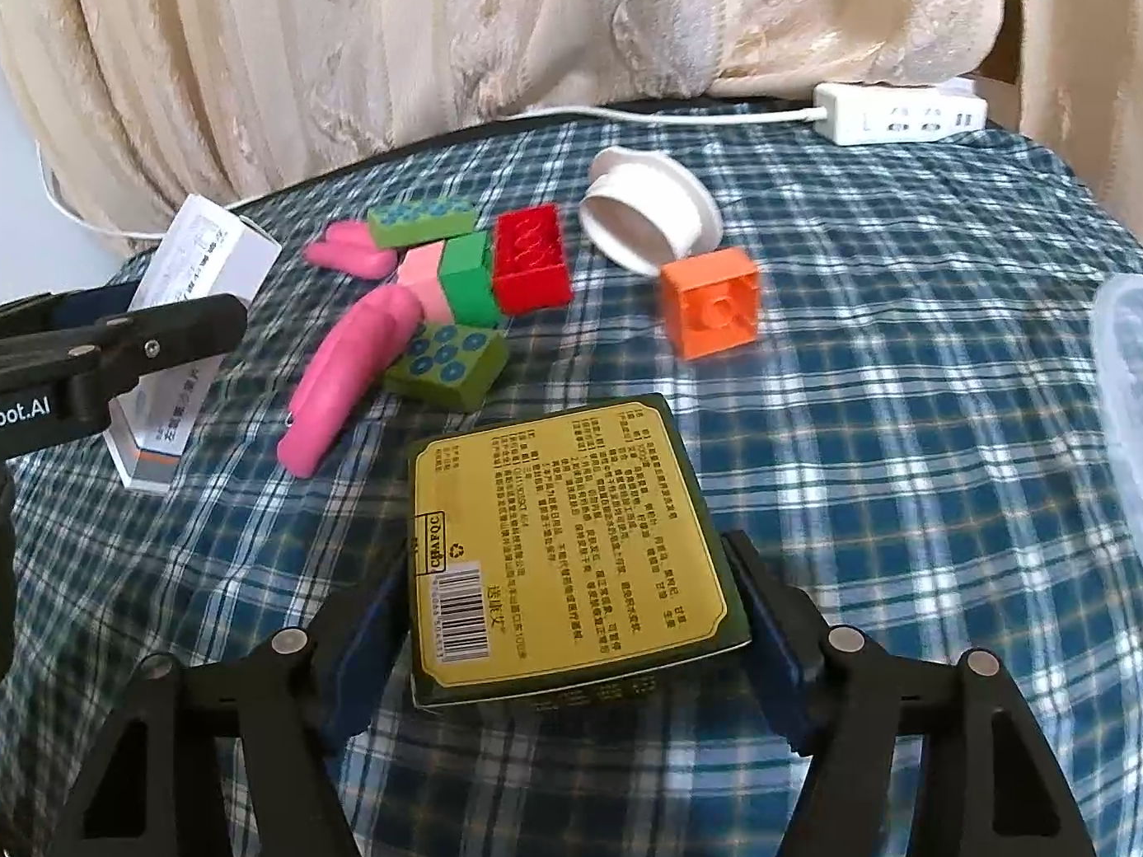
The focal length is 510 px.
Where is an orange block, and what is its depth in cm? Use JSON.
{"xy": [708, 295], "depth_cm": 16.6}
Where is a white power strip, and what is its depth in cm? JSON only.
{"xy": [859, 112], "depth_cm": 28.7}
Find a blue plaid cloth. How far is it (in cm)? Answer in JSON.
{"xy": [905, 443], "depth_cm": 14.0}
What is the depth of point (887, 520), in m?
0.125
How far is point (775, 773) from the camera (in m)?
0.088
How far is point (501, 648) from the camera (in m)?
0.085
